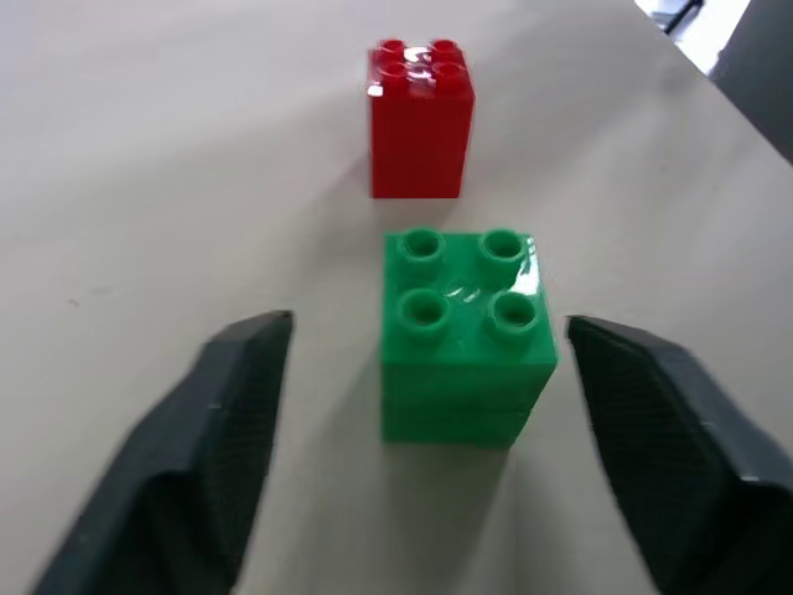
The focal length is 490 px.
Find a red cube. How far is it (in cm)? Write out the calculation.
Location: (421, 120)
Edges: (421, 47), (421, 197)
Apparent size = 197 - 47 = 150 px
True size ~ 4.8 cm
Distance from the camera = focal length * true size / apparent size = 490 * 4.8 / 150 = 15.7 cm
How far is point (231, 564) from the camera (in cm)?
6.9
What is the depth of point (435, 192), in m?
0.166
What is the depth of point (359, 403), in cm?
11.4
